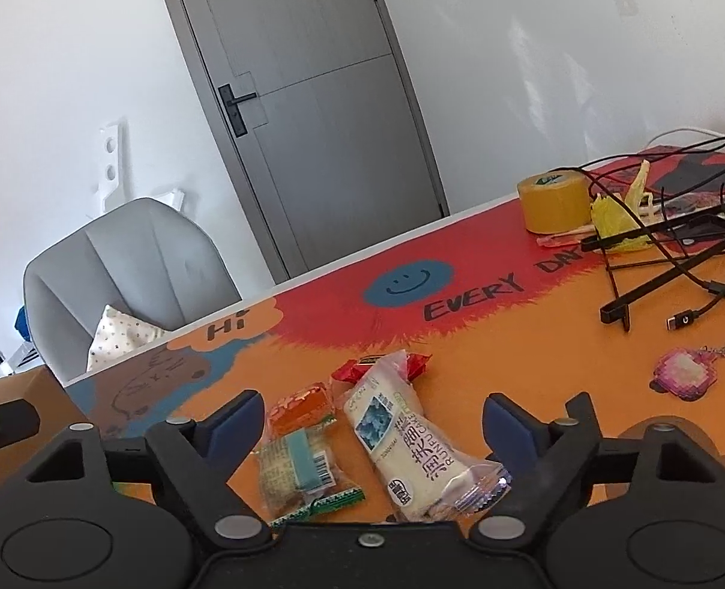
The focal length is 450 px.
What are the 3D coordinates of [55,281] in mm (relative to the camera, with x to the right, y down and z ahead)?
(-664, -27, 805)

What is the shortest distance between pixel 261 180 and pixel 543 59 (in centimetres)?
128.8

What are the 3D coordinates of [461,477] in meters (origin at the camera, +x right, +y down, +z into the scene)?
(0.046, 0.087, 0.197)

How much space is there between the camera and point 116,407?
16.79 inches

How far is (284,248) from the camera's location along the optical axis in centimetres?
198.3

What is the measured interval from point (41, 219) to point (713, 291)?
7.439ft

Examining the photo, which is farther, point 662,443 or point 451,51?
point 451,51

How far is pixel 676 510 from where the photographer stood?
51 mm

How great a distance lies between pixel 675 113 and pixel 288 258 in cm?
167.3

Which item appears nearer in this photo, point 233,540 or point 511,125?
point 233,540

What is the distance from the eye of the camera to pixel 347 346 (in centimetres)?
39.2

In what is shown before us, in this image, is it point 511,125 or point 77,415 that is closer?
point 77,415

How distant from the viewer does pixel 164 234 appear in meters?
0.935

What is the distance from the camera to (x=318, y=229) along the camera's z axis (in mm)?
1987

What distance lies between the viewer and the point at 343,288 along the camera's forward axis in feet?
1.633

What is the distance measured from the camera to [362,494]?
0.778 ft

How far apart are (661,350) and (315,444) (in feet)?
0.770

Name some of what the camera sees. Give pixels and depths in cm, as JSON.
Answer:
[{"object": "worktop", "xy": [569, 375], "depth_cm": 26.9}]
